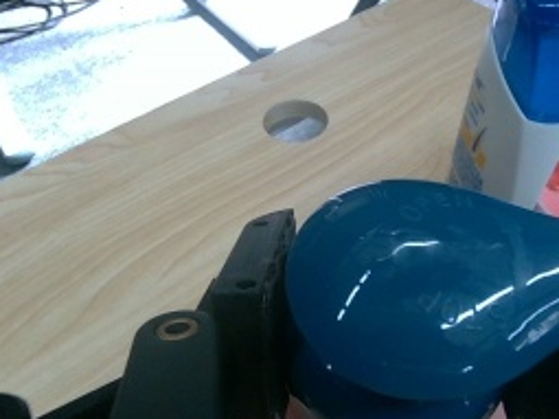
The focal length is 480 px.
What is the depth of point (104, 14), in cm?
157.8
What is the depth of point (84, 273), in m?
0.28
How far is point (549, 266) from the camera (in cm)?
7.3
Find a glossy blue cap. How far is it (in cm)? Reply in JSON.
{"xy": [448, 284], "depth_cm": 7.0}
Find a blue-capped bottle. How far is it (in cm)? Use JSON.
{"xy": [557, 5], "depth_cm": 15.1}
